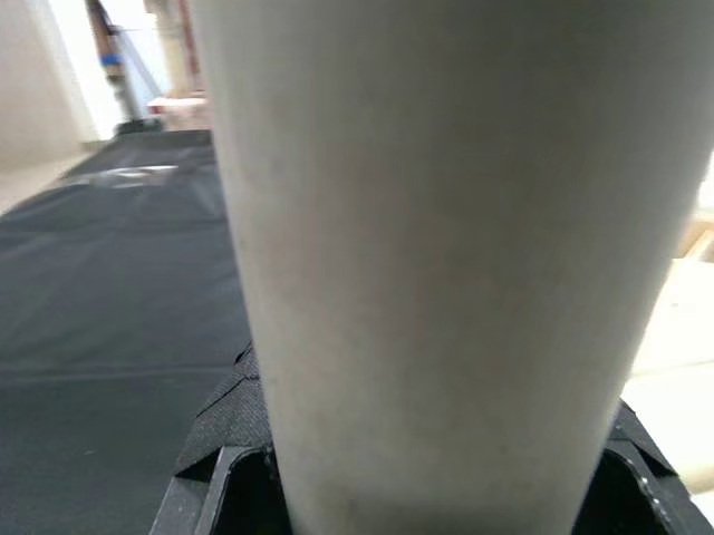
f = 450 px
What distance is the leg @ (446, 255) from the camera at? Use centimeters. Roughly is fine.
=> 4
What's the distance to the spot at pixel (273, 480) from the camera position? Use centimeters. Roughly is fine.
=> 6
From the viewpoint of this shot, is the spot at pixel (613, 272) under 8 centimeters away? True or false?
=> true
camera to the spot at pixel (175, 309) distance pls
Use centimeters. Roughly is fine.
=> 34
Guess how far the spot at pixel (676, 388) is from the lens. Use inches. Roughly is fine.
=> 9
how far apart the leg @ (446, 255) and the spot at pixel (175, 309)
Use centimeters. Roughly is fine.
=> 33
